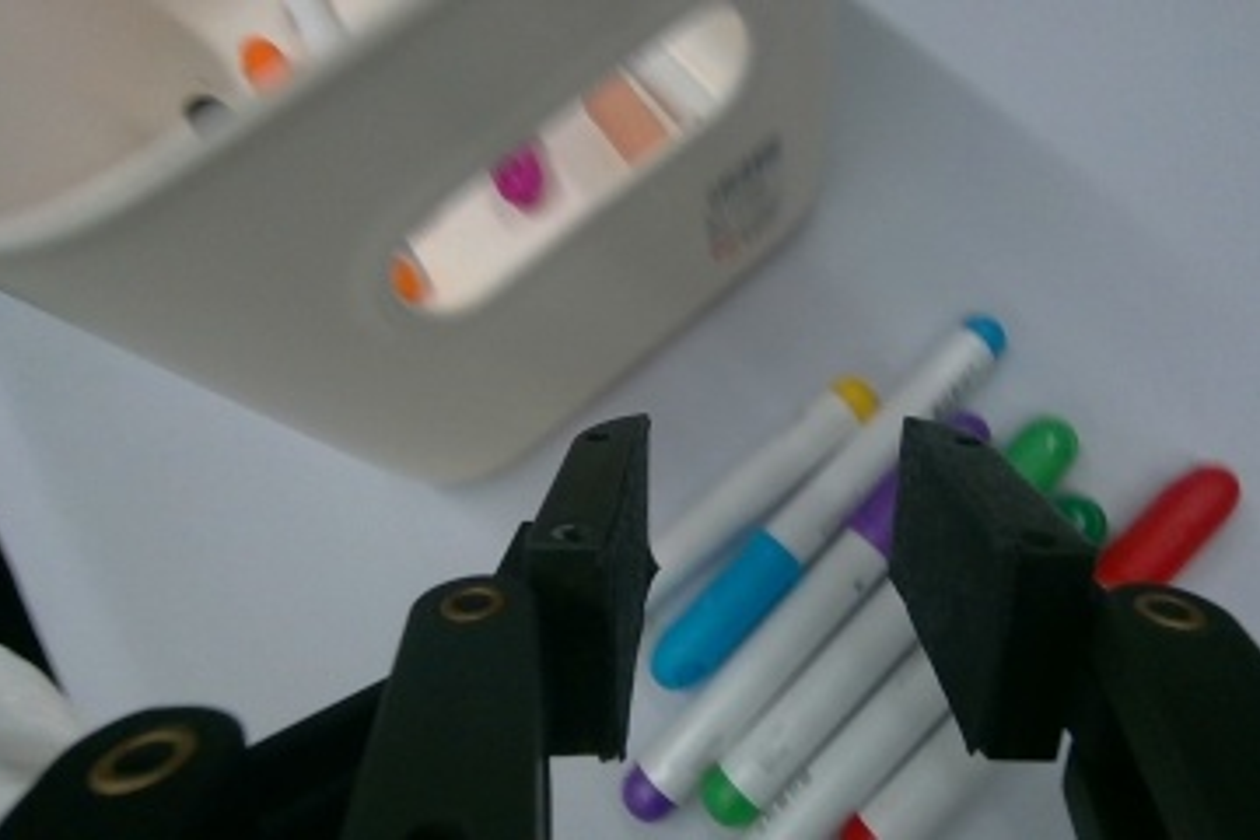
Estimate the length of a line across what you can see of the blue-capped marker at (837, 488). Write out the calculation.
Physical size ~ 13.7 cm
Endpoints: (660, 685), (991, 318)
Apparent size = sqrt((991 - 660)**2 + (685 - 318)**2) = 494 px
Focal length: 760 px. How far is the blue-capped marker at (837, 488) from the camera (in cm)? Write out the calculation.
Depth = focal length * physical size / apparent size = 760 * 13.7 / 494 = 21.1 cm
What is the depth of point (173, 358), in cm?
12.6
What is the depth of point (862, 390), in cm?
21.7
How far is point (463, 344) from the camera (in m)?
0.16
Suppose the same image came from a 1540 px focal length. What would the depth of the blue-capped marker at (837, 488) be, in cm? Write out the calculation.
Depth = focal length * physical size / apparent size = 1540 * 13.7 / 494 = 42.7 cm
